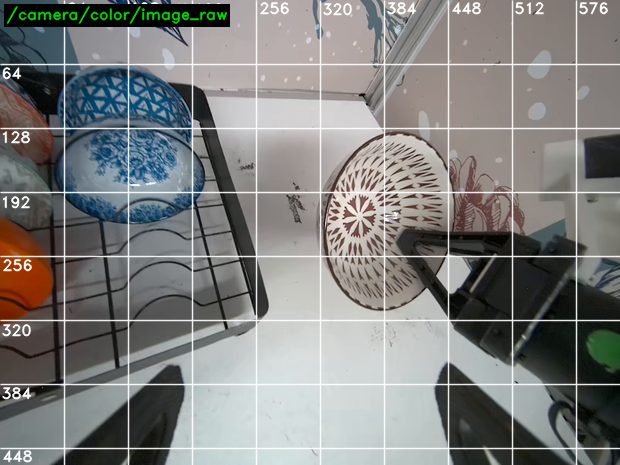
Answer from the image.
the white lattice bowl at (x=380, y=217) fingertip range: 6 in
